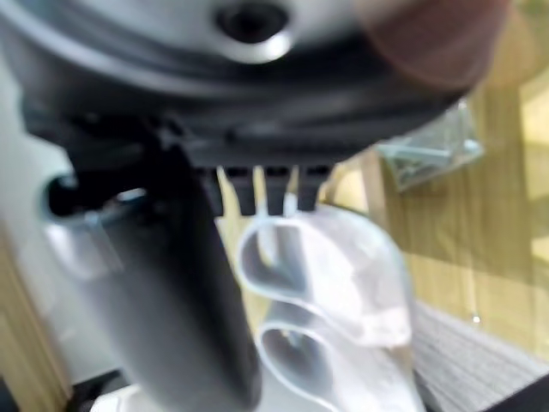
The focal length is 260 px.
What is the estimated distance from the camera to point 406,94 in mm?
52

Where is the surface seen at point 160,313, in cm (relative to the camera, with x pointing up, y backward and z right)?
(-2.4, -6.1, -2.7)

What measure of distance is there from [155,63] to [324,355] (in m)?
0.208

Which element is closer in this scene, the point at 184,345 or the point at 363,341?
the point at 184,345

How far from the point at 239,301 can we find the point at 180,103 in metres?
0.056

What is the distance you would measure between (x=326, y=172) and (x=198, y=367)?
87 mm

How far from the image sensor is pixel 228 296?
0.073m

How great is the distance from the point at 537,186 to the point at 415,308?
181mm

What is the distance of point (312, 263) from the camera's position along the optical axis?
0.602ft

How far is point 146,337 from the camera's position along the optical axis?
62mm

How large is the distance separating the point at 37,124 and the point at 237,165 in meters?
0.043

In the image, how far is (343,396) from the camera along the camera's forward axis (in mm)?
185

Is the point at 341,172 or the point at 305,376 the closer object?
the point at 341,172

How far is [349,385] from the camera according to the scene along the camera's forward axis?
0.180 meters

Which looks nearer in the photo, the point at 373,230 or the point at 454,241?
the point at 373,230

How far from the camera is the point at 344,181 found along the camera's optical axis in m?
0.165

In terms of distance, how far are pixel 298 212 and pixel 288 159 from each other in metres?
0.103

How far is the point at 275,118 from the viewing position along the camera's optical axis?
54 millimetres

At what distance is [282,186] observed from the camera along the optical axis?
13.1 centimetres

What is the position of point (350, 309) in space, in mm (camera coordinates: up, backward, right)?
(-59, -157, 45)

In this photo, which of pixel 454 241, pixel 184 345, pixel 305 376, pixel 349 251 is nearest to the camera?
pixel 184 345

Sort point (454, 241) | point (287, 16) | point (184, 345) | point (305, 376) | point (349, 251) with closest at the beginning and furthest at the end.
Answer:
1. point (287, 16)
2. point (184, 345)
3. point (349, 251)
4. point (305, 376)
5. point (454, 241)

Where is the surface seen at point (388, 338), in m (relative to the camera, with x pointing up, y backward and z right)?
(-0.074, -0.153, 0.066)
